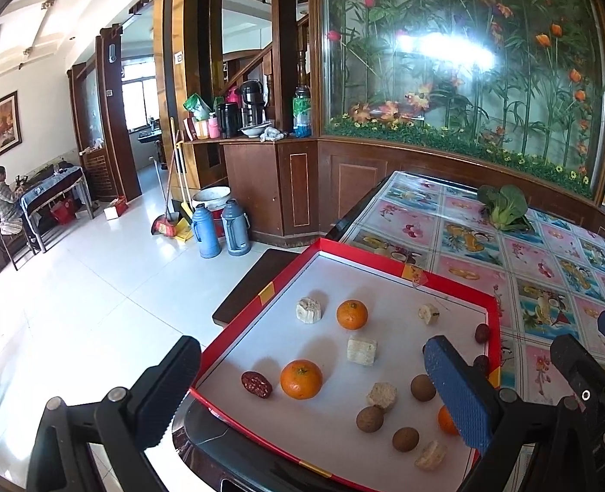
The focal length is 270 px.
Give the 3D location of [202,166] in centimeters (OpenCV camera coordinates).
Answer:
(-77.8, -62.6, 189.7)

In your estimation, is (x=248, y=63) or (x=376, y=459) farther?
(x=248, y=63)

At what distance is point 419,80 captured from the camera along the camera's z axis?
42.79 inches

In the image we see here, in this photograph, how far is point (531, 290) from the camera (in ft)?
0.990

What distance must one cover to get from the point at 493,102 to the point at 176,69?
80.43 inches

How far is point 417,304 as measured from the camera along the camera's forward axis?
29.5cm

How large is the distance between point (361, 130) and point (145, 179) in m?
3.342

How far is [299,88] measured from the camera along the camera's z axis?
4.277 ft

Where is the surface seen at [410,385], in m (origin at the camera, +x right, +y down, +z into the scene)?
(0.099, 0.127, 0.204)

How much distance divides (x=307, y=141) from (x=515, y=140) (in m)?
1.185

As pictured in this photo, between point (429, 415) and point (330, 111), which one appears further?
point (330, 111)

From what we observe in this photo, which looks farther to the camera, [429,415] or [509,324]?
[509,324]

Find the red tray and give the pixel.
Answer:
(494, 320)

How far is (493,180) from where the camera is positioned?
1072mm

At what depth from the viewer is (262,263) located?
83.9cm

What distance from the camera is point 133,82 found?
11.328 feet

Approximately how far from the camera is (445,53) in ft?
3.083

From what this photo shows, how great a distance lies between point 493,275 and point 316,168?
1.320 meters
